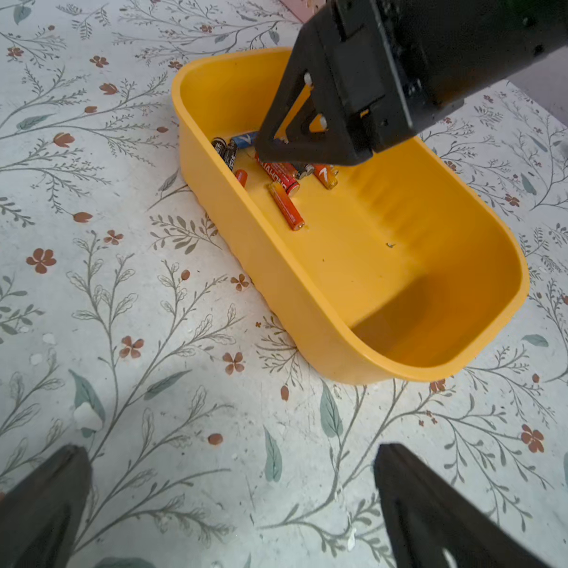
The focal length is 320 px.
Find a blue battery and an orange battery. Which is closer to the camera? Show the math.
Blue battery: at (245, 140), depth ≈ 27.8 cm
Orange battery: at (289, 211), depth ≈ 24.9 cm
Comparison: 24.9 < 27.8
Answer: orange battery
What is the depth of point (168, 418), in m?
0.174
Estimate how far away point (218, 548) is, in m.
0.152
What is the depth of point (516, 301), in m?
0.179
